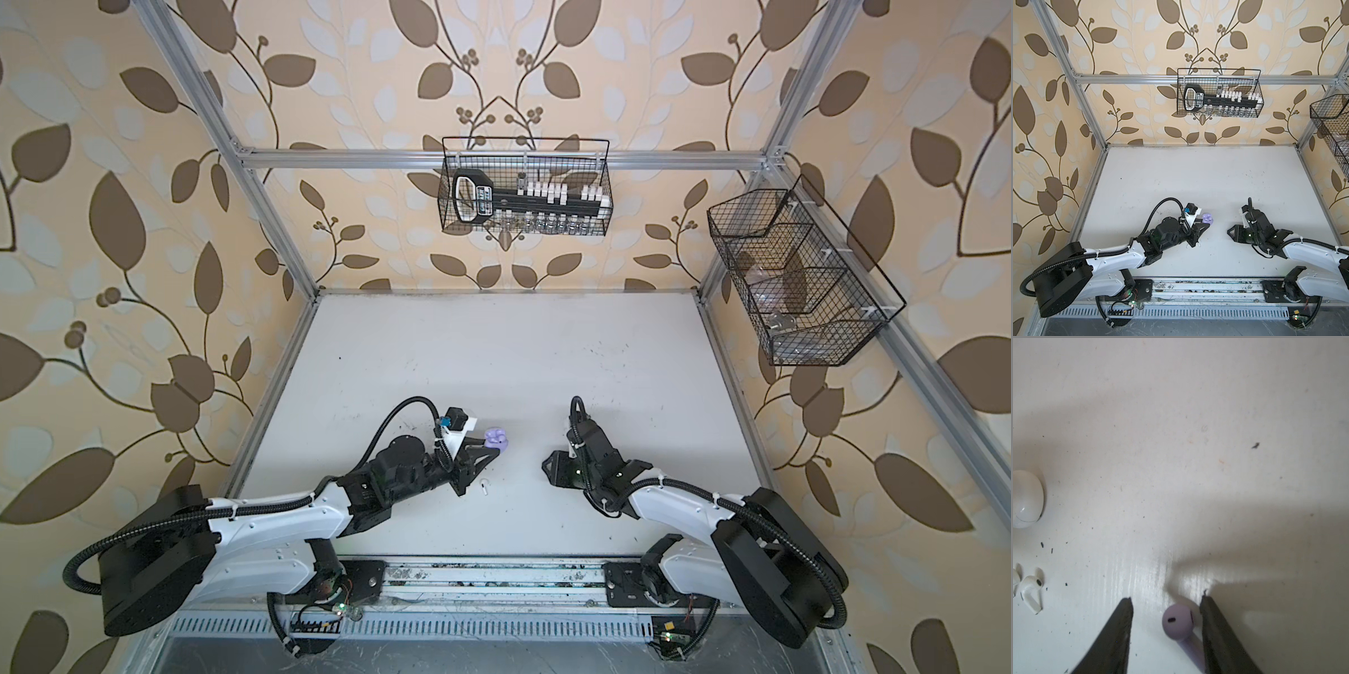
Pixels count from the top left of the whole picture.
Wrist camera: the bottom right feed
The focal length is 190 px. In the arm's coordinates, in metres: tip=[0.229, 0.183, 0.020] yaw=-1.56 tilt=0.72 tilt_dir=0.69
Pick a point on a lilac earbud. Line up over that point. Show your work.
Lilac earbud: pixel (1177, 621)
Spot straight below the gripper: (1176, 597)
Error right in the picture: about 0.004 m
Error up in the picture: about -0.008 m
Picture right, in the arm's axes = (cos(yaw), sin(yaw)) = (cos(-1.56), sin(-1.56)) = (0.011, -1.000)
Picture up, in the arm's axes = (-sin(yaw), cos(yaw)) = (1.000, 0.011)
Move = error right * picture right + error up * picture up = 0.004 * (0.011, -1.000) + (-0.008) * (1.000, 0.011) = (-0.008, -0.004) m
Goal = tip + move = (0.229, 0.183) + (-0.008, -0.004) = (0.221, 0.179) m
Distance to move = sqrt((-0.008)^2 + (-0.004)^2) = 0.009 m
Already lined up (within 0.02 m)? 0.009 < 0.02, so yes
